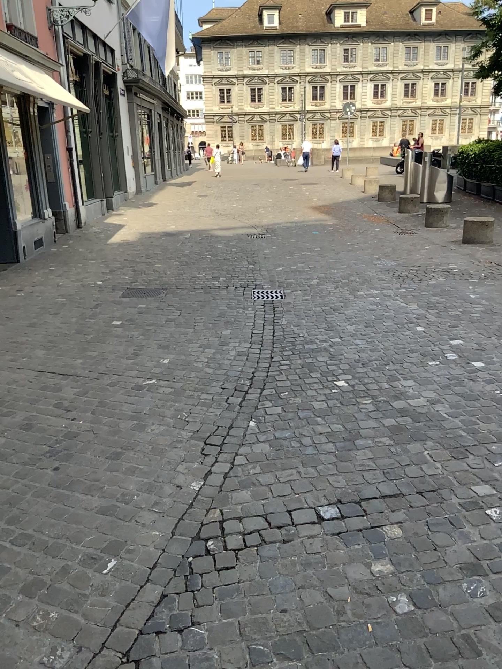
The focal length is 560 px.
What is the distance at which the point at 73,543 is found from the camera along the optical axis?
2363mm

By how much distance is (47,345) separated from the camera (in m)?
4.88

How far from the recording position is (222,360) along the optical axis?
4484 mm

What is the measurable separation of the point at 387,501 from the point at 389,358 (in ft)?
6.27

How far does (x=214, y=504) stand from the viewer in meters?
2.63

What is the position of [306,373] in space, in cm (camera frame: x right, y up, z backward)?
(42, -35, -415)

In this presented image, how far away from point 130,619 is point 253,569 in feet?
1.61

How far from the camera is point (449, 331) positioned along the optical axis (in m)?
4.86

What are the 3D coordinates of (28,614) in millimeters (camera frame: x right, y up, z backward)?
(-791, -1027, -1993)

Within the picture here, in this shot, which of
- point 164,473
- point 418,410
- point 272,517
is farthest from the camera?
point 418,410

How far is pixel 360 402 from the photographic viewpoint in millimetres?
3621

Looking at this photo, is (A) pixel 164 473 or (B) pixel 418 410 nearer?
(A) pixel 164 473

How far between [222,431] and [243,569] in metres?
1.22

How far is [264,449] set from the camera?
3125 mm

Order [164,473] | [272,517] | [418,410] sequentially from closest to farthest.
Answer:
[272,517], [164,473], [418,410]

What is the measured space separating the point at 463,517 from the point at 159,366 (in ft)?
8.56

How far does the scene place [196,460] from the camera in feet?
9.94

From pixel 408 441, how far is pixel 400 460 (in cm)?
21

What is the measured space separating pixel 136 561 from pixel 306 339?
291 cm

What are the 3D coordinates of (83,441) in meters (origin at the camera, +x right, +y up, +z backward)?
(-0.96, -0.66, -3.20)

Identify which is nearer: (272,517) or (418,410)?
(272,517)

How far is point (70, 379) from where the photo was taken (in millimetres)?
4109
